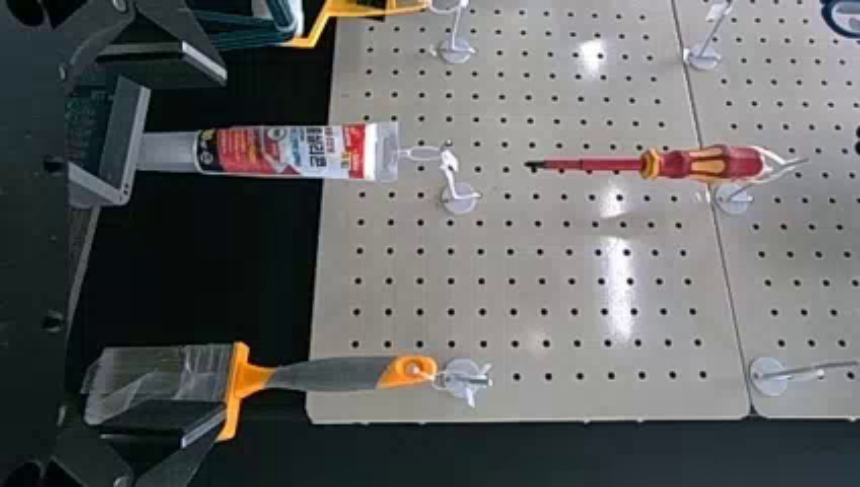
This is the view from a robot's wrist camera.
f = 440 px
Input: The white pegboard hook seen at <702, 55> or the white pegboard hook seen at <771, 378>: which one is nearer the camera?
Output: white pegboard hook seen at <771, 378>
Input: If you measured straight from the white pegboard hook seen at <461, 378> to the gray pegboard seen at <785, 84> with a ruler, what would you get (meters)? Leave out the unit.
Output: 0.492
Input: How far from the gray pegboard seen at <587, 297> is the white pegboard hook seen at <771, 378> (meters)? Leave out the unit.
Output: 0.177
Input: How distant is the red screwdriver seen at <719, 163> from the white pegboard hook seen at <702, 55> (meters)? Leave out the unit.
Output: 0.220
